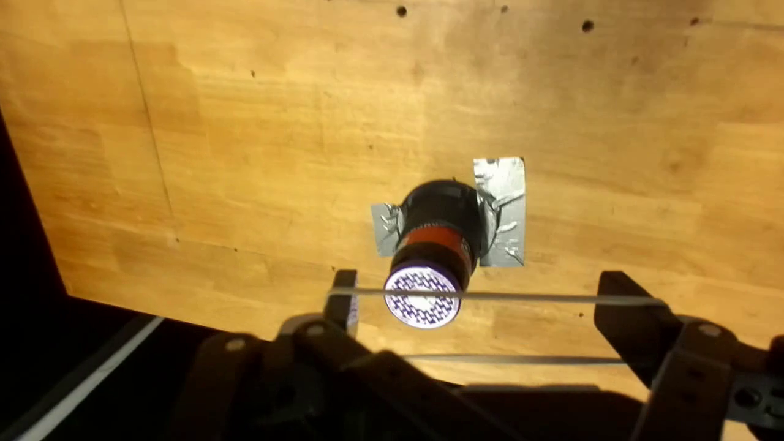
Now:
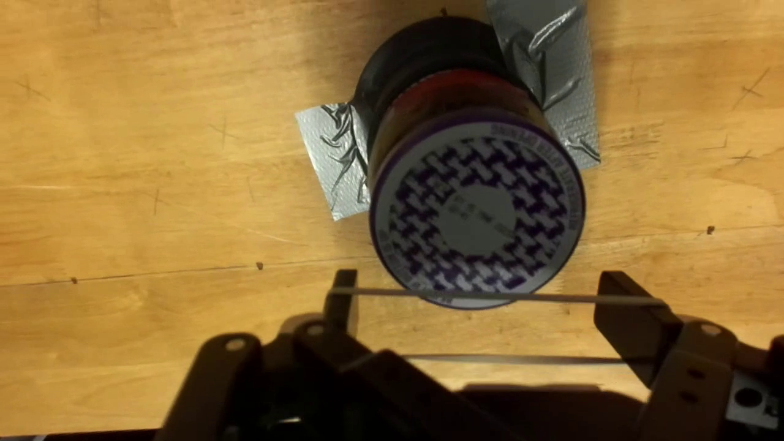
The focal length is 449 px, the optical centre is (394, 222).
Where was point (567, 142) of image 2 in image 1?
[508, 251]
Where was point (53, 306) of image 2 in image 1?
[220, 259]
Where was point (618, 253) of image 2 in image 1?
[528, 313]
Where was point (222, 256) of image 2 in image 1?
[315, 258]
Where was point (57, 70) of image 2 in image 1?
[262, 156]
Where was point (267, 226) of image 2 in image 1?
[343, 250]
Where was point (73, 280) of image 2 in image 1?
[235, 249]
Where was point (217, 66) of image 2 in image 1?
[338, 173]
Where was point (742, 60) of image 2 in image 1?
[602, 236]
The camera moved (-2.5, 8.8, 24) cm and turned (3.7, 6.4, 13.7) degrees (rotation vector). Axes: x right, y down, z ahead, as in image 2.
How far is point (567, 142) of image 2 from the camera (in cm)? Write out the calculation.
Match in image 1: (508, 251)
Lens distortion: small
With the camera's turn undone = (508, 251) rotated by (-3.7, -6.4, -13.7) degrees = (464, 258)
Disparity in y = 258 − 142 = 116 px
Pixels from centre = 258 − 222 = 36 px
Depth = (focal length × move down − pixels from centre × move ahead) / disparity = (449 × 8.8 − 36 × 24) / 116 = (3951.2 − 864) / 116 = 3087.2 / 116 = 26.6 cm
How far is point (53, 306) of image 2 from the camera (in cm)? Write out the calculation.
Match in image 1: (220, 259)
Lens distortion: small
With the camera's turn undone = (220, 259) rotated by (-3.7, -6.4, -13.7) degrees = (176, 340)
Disparity in x = 176 − 53 = 123 px
Pixels from centre = 176 − 394 = -218 px
Depth = (focal length × move right − pixels from centre × move ahead) / disparity = (449 × (-2.5) − (-218) × 24) / 123 = (-1122.5 − (-5232)) / 123 = 4109.5 / 123 = 33.4 cm
